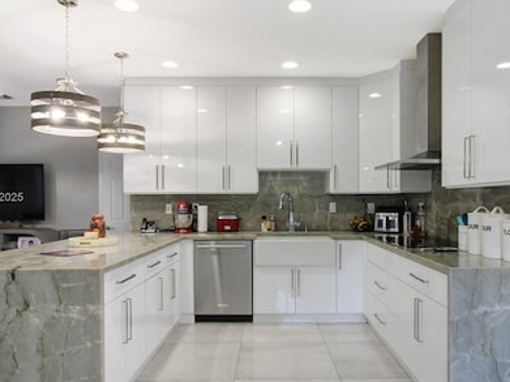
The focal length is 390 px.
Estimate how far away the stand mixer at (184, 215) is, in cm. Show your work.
Edge pixels: (183, 200), (183, 233)
Physical size ≈ 37.4 cm
Size in the image = 233 − 200 = 33 px
Depth = focal length × physical size / size in the image = 390 × 37.4 / 33 = 442.0 cm
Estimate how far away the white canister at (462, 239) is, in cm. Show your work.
Edge pixels: (462, 224), (462, 251)
Physical size ≈ 18.9 cm
Size in the image = 251 − 224 = 27 px
Depth = focal length × physical size / size in the image = 390 × 18.9 / 27 = 273.0 cm
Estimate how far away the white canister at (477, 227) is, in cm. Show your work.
Edge pixels: (479, 205), (470, 253)
Physical size ≈ 32.2 cm
Size in the image = √((479 − 470)² + (253 − 205)²) = 49 px
Depth = focal length × physical size / size in the image = 390 × 32.2 / 49 = 256.3 cm
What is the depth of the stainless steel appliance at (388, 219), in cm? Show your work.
Edge pixels: (373, 220), (403, 220)
Physical size ≈ 32.2 cm
Size in the image = 403 − 373 = 30 px
Depth = focal length × physical size / size in the image = 390 × 32.2 / 30 = 418.6 cm
